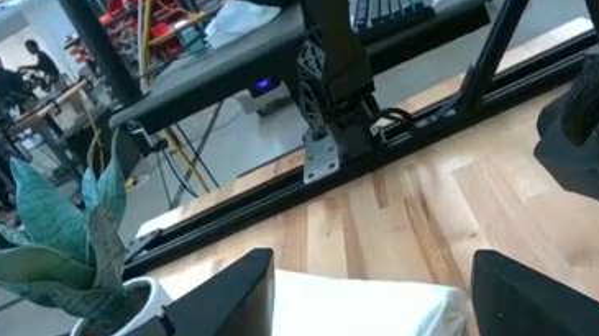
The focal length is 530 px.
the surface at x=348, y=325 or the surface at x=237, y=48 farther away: the surface at x=237, y=48
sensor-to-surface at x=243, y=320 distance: 3.1 inches
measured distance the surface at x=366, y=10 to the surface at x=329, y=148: 15.9 inches
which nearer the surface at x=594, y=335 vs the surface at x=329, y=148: the surface at x=594, y=335
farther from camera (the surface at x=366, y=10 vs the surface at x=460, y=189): the surface at x=366, y=10
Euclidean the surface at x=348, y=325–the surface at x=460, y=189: 8.0 inches
